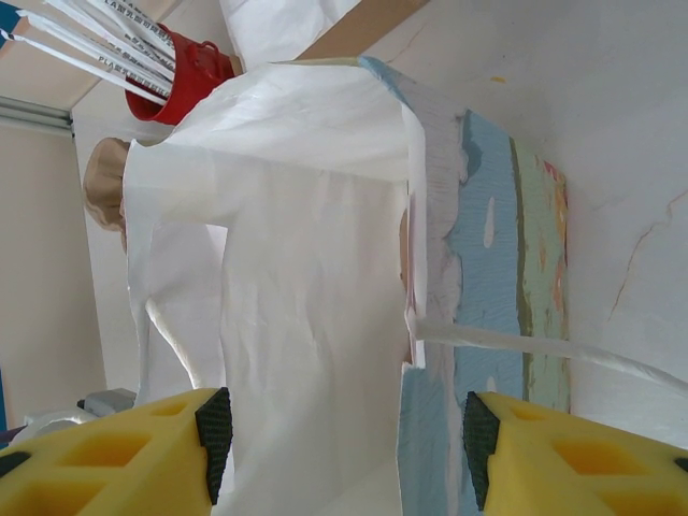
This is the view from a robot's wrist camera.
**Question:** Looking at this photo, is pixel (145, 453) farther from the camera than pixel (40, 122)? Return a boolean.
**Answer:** False

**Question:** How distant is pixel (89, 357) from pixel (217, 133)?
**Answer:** ~818 mm.

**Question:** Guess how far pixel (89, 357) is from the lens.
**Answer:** ~814 mm.

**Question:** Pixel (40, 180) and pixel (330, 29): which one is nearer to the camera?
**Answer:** Pixel (330, 29).

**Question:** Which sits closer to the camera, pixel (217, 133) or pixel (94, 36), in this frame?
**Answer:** Pixel (217, 133).

